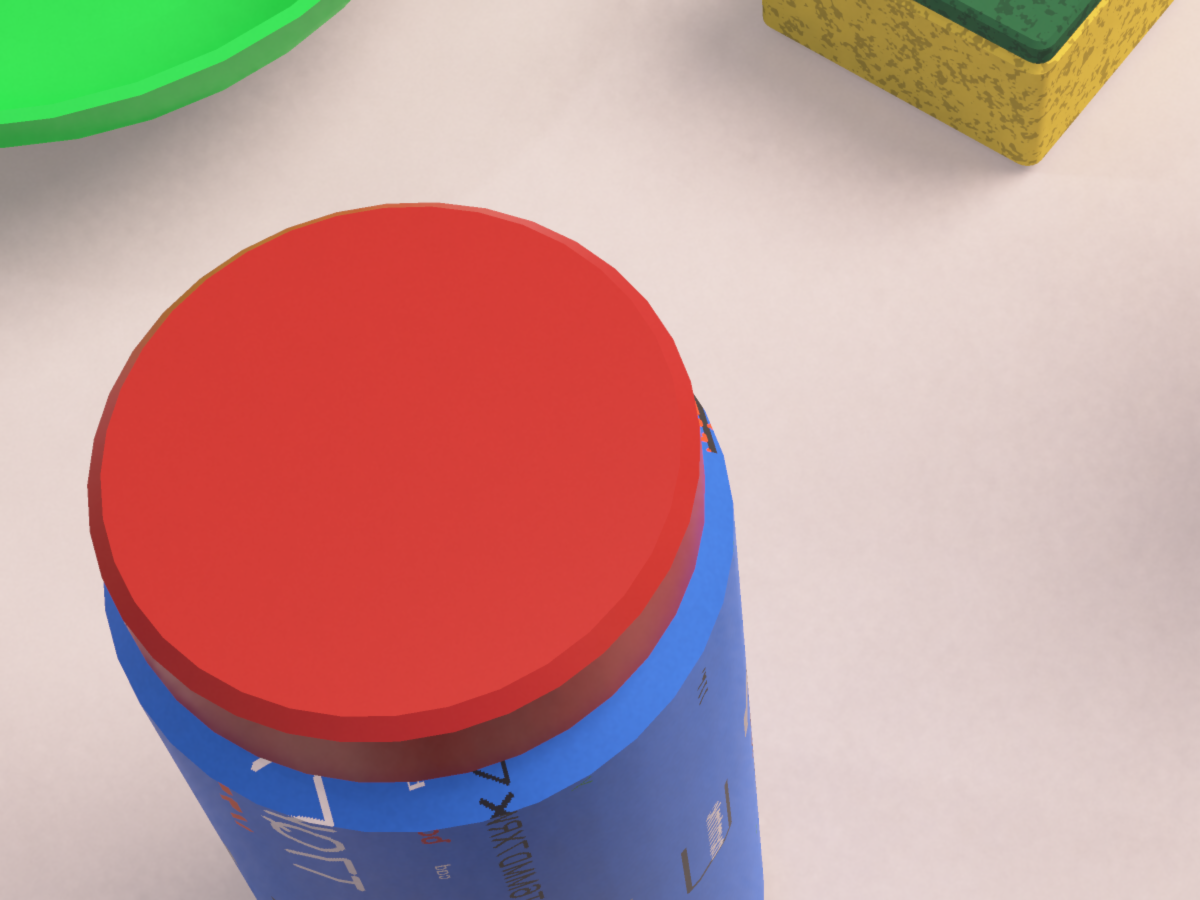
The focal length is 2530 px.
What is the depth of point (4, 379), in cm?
46.7
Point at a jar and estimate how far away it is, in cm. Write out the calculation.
Position in the image: (432, 570)
Endpoints: (104, 589), (735, 538)
Size in the image = √((735 − 104)² + (589 − 538)²) = 633 px
True size ≈ 7.1 cm
Distance = focal length × true size / size in the image = 2530 × 7.1 / 633 = 28.4 cm
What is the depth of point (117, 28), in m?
0.500
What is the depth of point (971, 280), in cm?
46.0
